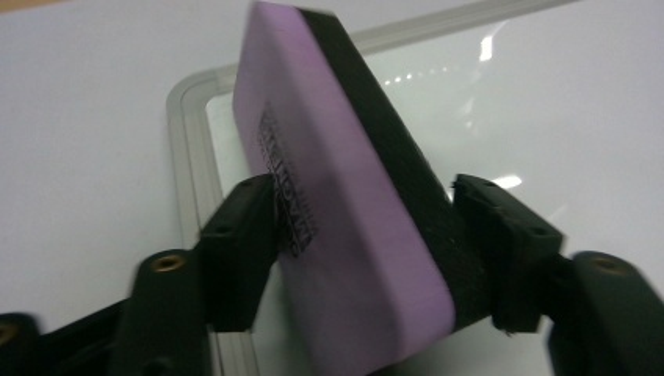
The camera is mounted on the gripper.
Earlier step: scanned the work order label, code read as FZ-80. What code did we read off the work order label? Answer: FZ-80
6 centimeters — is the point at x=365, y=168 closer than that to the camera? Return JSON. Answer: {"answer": false}
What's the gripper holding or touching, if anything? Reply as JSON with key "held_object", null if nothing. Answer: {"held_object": "eraser"}
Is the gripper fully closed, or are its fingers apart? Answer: The fingers are apart, with one on each side of an object.
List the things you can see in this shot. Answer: A purple and black whiteboard eraser, black gripper fingers, and a glossy white board with a grey frame on a pale surface.
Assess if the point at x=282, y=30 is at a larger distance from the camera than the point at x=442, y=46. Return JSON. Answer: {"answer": false}
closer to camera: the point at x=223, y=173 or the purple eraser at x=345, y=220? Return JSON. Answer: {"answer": "purple eraser at x=345, y=220"}
